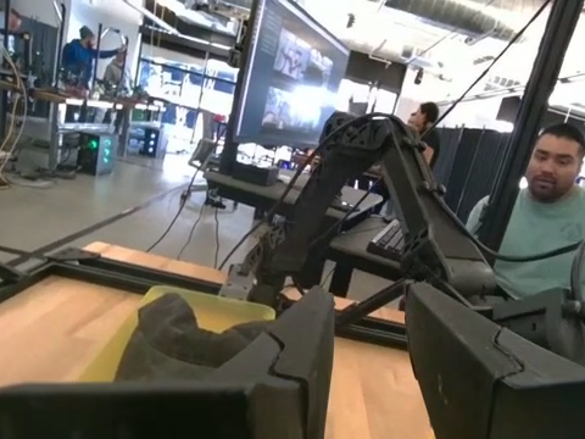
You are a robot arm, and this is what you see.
How far from the camera would you say the spot at pixel (310, 296) is?
(A) 0.06 m
(B) 0.14 m
(C) 0.04 m
(D) 0.09 m

D

How far from the camera would you say the spot at pixel (15, 81) is?
(A) 0.89 m
(B) 4.06 m
(C) 0.42 m
(D) 1.90 m

B

How far from the camera would you say the spot at pixel (489, 210) is?
(A) 0.41 m
(B) 1.02 m
(C) 0.65 m
(D) 1.61 m

C

How far from the camera would you say the spot at pixel (176, 29) is?
(A) 11.90 m
(B) 7.95 m
(C) 5.30 m

C

How far from the camera would you say the spot at pixel (358, 370) is?
(A) 0.62 m
(B) 0.29 m

A

How far from the camera would you say the spot at pixel (391, 55) is?
(A) 3.58 m
(B) 5.22 m

B

camera to the spot at pixel (144, 144) distance pls
(A) 5.59 m
(B) 16.62 m
(C) 9.64 m
(D) 3.24 m

A

